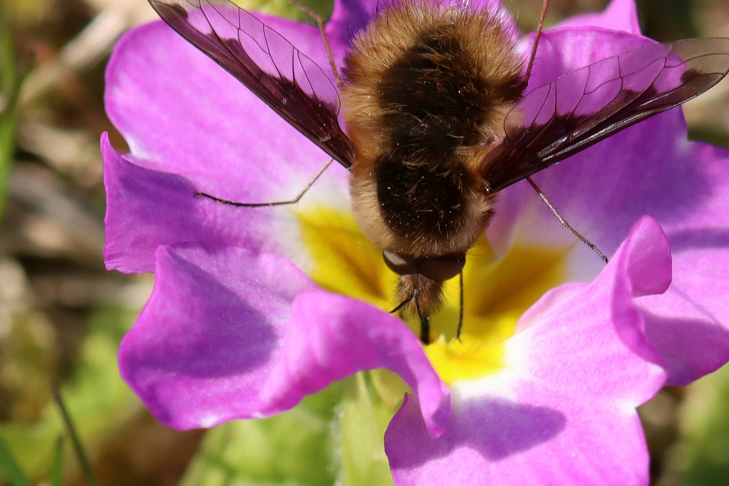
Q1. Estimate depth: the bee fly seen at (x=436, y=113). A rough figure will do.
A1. Approximately 6 cm.

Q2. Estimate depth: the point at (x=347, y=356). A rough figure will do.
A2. Approximately 6 cm.

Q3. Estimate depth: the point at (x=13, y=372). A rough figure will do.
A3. Approximately 9 cm.

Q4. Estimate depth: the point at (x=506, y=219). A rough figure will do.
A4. Approximately 7 cm.

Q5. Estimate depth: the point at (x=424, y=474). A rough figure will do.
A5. Approximately 6 cm.

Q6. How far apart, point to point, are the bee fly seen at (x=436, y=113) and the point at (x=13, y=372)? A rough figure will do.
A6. I get 4 cm.

